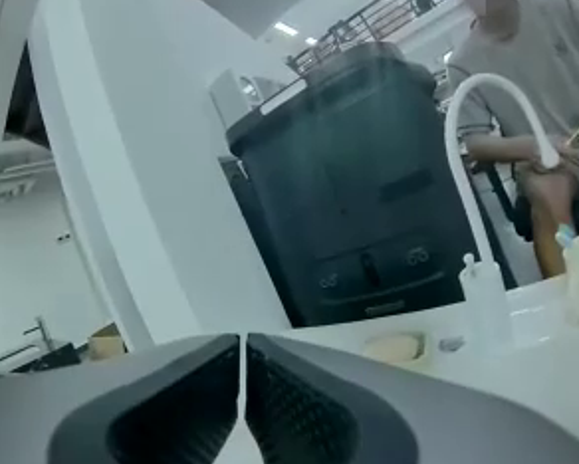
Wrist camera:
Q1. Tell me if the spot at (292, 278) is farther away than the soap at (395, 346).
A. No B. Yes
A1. B.

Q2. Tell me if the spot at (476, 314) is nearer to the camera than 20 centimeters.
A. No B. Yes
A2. A.

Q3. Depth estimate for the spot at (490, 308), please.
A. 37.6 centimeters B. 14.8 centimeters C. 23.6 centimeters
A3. A.

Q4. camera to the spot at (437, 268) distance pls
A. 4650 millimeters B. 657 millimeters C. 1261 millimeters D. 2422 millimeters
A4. B.

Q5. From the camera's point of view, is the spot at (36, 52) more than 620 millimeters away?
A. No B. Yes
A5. B.

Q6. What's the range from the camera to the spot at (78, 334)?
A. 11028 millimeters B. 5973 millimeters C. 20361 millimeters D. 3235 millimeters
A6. D.

